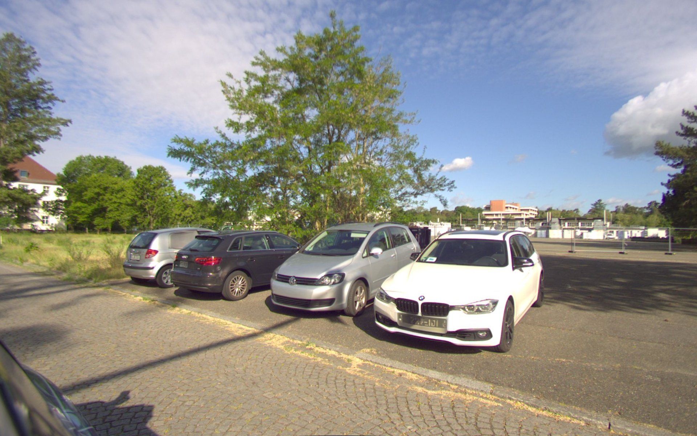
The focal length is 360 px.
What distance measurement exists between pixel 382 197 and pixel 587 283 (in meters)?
7.23

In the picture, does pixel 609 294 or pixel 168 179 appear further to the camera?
pixel 168 179

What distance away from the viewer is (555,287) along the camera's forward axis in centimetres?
860

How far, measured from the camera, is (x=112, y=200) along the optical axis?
6408cm

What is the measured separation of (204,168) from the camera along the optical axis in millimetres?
13578

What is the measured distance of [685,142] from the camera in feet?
116

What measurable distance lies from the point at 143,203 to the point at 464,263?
6263 cm

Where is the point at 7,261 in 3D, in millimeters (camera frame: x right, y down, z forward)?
(-15863, 2062, 17090)

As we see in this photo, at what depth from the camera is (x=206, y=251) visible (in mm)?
7345

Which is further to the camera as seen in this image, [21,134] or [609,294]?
[21,134]

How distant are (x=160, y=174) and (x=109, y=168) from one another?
92.8 ft

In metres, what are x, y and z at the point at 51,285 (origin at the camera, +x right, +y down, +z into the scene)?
(-7.84, 1.79, 9.73)

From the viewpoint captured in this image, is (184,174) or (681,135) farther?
(681,135)

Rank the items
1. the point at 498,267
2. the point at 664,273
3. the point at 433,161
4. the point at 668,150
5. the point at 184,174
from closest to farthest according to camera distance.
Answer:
the point at 498,267
the point at 664,273
the point at 184,174
the point at 433,161
the point at 668,150

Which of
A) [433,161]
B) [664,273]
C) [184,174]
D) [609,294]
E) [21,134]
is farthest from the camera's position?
[21,134]

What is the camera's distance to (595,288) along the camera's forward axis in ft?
27.6

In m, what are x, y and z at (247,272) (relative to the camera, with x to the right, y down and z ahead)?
(-2.10, 1.18, 7.93)

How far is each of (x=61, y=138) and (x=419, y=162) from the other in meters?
60.0

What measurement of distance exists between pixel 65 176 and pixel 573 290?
315 feet

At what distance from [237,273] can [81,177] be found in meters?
90.5

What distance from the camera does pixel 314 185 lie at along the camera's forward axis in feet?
45.5

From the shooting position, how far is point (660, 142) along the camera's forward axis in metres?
37.0

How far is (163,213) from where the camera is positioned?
57.2m
